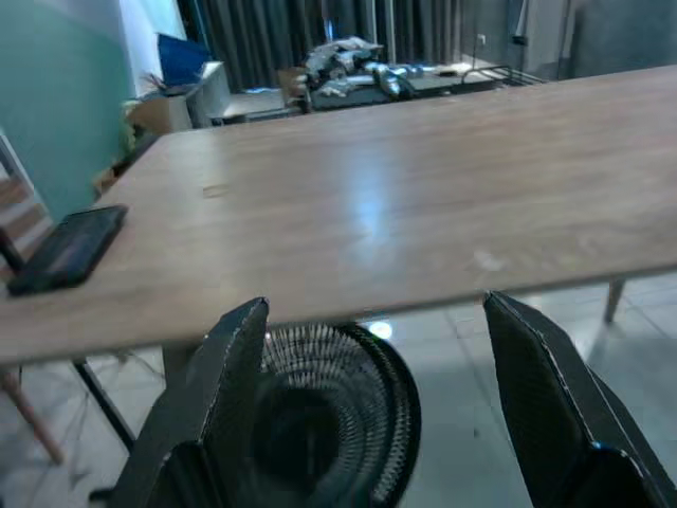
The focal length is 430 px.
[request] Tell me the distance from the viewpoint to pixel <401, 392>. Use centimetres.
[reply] 59.8
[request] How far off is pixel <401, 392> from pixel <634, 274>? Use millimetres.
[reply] 365
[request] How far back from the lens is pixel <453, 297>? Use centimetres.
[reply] 30.0
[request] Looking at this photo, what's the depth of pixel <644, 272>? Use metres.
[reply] 0.306
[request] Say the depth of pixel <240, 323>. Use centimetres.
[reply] 9.3
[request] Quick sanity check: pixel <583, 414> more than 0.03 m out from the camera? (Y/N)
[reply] Y
